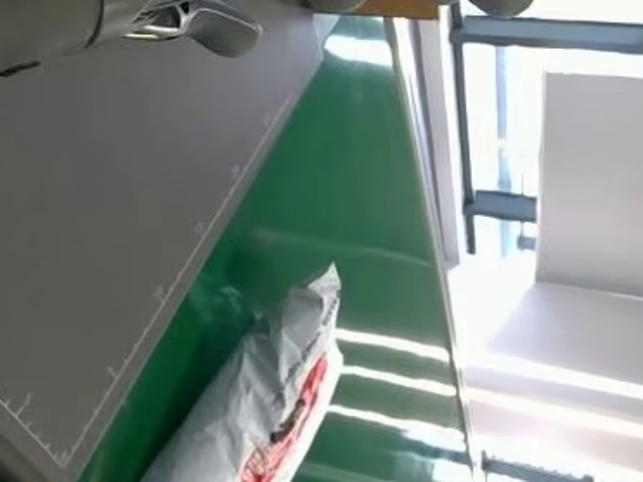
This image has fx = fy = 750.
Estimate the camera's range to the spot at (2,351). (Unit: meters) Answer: Approximately 0.280m.
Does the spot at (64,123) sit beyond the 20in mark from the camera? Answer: No.
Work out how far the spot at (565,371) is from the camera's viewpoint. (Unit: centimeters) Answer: Approximately 369.9cm.
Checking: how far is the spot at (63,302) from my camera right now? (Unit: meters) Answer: Approximately 0.305m.
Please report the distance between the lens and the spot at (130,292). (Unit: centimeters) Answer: Approximately 34.4cm.
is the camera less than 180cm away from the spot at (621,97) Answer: No.
